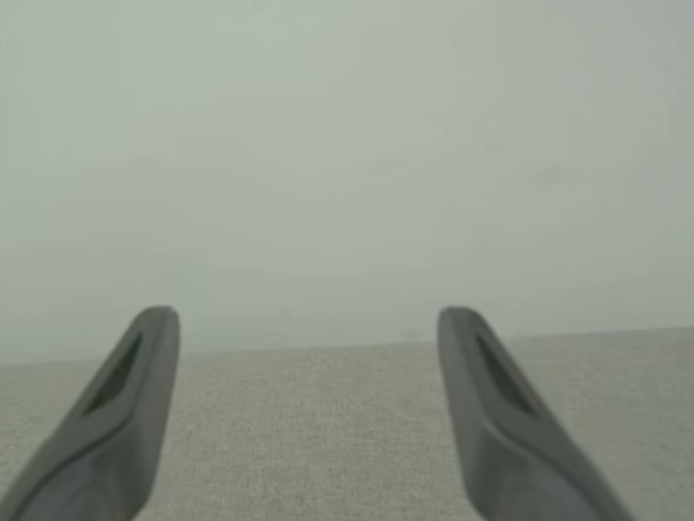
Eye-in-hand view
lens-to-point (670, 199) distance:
62.1 cm
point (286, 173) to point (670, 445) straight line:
41.4 cm
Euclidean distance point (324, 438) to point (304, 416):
2.9 cm
